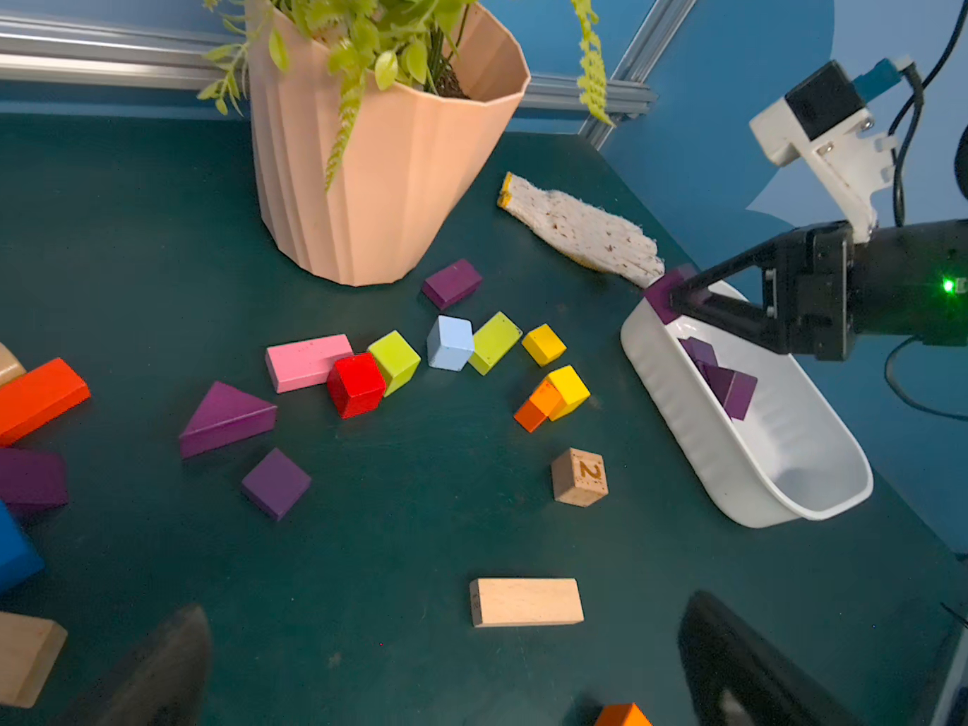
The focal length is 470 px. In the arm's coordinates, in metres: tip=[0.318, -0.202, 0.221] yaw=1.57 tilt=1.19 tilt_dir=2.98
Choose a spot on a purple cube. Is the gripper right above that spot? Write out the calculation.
Purple cube: pixel (453, 282)
Spot straight below the gripper: (294, 702)
Error right in the image ~ 0.083 m
Error up in the image ~ 0.293 m
Image right, in the arm's axes = (cos(yaw), sin(yaw)) = (cos(1.57), sin(1.57)) = (0.001, 1.000)
Image up, in the arm's axes = (-sin(yaw), cos(yaw)) = (-1.000, 0.001)
Move = error right * image right + error up * image up = 0.083 * (0.001, 1.000) + 0.293 * (-1.000, 0.001) = (-0.293, 0.083) m
Goal = tip + move = (0.318, -0.202) + (-0.293, 0.083) = (0.025, -0.119) m
Length of the move = sqrt((-0.293)**2 + 0.083**2) = 0.305 m
Lined up (within 0.02 m)? 0.305 >= 0.02, so no
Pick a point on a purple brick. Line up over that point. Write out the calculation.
Purple brick: pixel (275, 483)
Spot straight below the gripper: (294, 702)
Error right in the image ~ -0.032 m
Error up in the image ~ 0.098 m
Image right, in the arm's axes = (cos(yaw), sin(yaw)) = (cos(1.57), sin(1.57)) = (0.001, 1.000)
Image up, in the arm's axes = (-sin(yaw), cos(yaw)) = (-1.000, 0.001)
Move = error right * image right + error up * image up = -0.032 * (0.001, 1.000) + 0.098 * (-1.000, 0.001) = (-0.098, -0.032) m
Goal = tip + move = (0.318, -0.202) + (-0.098, -0.032) = (0.220, -0.234) m
Length of the move = sqrt((-0.098)**2 + (-0.032)**2) = 0.103 m
Already lined up (within 0.02 m)? 0.103 >= 0.02, so no
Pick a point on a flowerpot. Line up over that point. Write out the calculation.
Flowerpot: pixel (359, 233)
Spot straight below the gripper: (294, 702)
Error right in the image ~ -0.013 m (as if seen from straight overhead; perspective puts the point's pixel right of the landing spot)
Error up in the image ~ 0.260 m
Image right, in the arm's axes = (cos(yaw), sin(yaw)) = (cos(1.57), sin(1.57)) = (0.001, 1.000)
Image up, in the arm's axes = (-sin(yaw), cos(yaw)) = (-1.000, 0.001)
Move = error right * image right + error up * image up = -0.013 * (0.001, 1.000) + 0.260 * (-1.000, 0.001) = (-0.260, -0.013) m
Goal = tip + move = (0.318, -0.202) + (-0.260, -0.013) = (0.058, -0.215) m
Length of the move = sqrt((-0.260)**2 + (-0.013)**2) = 0.260 m
Already lined up (within 0.02 m)? 0.260 >= 0.02, so no
